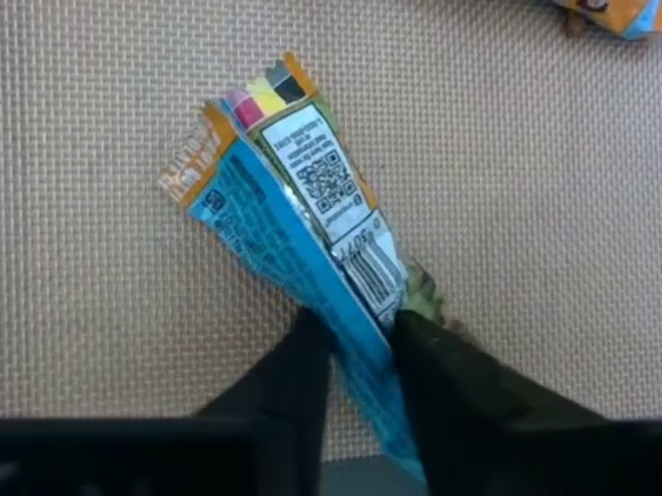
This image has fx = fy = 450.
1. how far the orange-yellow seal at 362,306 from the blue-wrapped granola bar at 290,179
1.2 inches.
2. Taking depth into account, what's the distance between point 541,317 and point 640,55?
3.2 inches.
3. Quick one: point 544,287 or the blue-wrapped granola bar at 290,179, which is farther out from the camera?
Point 544,287.
